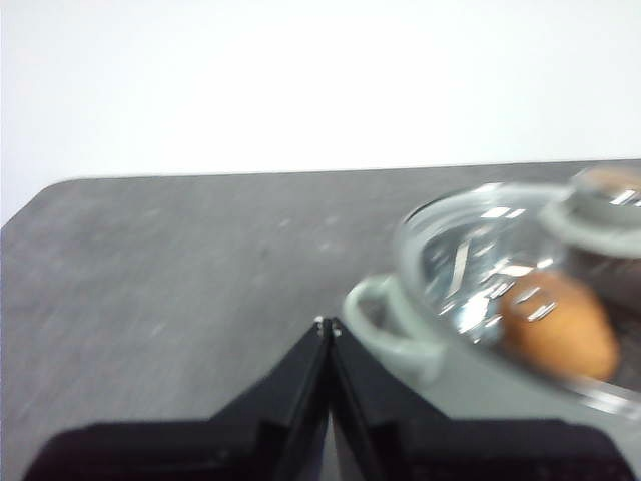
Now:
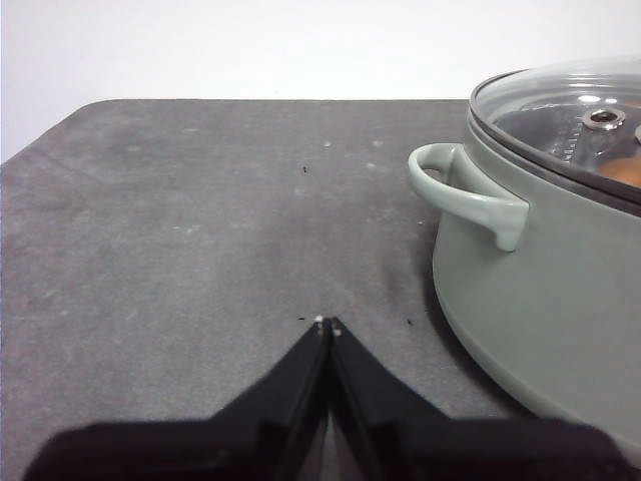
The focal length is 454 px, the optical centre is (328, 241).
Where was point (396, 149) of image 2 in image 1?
[348, 227]
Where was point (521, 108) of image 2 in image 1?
[441, 231]
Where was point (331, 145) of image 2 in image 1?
[287, 225]
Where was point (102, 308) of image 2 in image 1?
[76, 422]
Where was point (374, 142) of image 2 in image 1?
[327, 220]
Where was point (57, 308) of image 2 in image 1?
[34, 424]
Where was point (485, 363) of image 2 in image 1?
hidden
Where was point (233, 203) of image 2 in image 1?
[197, 296]
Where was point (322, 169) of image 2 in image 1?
[279, 253]
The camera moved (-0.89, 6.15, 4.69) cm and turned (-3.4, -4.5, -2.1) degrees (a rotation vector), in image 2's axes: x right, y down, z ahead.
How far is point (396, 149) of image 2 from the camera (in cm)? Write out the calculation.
Same point in image 1: (348, 227)
Lens distortion: small
Without the rotation = (348, 227) rotated by (3.4, 4.5, 2.1) degrees = (385, 201)
Disparity in y = 201 − 149 = 52 px
Pixels from centre = 201 − 241 = -40 px
Depth = (focal length × move down − pixels from centre × move ahead) ÷ disparity = (454 × 6.15 − (-40) × 4.69) ÷ 52 = (2792.1 − (-187.6)) ÷ 52 = 2979.7 ÷ 52 = 57.3 cm
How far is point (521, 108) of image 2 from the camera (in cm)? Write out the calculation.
Same point in image 1: (441, 231)
Lens distortion: small
Without the rotation = (441, 231) rotated by (3.4, 4.5, 2.1) degrees = (481, 208)
Disparity in y = 208 − 108 = 100 px
Pixels from centre = 208 − 241 = -33 px
Depth = (focal length × move down − pixels from centre × move ahead) ÷ disparity = (454 × 6.15 − (-33) × 4.69) ÷ 100 = (2792.1 − (-154.77)) ÷ 100 = 2946.87 ÷ 100 = 29.5 cm
